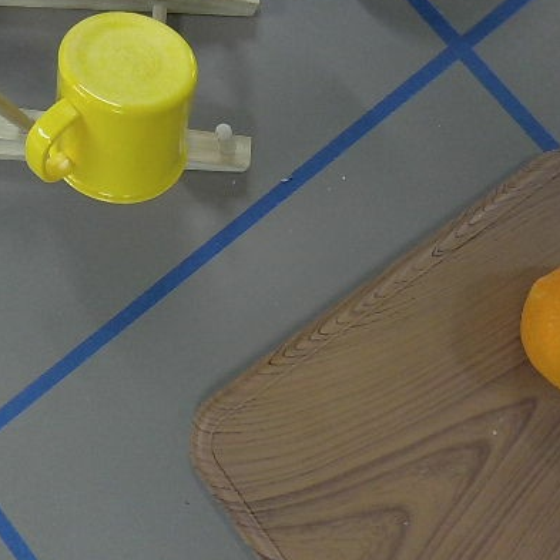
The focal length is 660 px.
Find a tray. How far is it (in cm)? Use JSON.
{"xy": [396, 455], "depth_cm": 37.6}
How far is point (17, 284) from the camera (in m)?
0.409
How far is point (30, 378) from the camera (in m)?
0.403
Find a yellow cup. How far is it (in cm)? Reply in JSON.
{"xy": [111, 137], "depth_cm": 31.1}
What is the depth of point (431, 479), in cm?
37.4
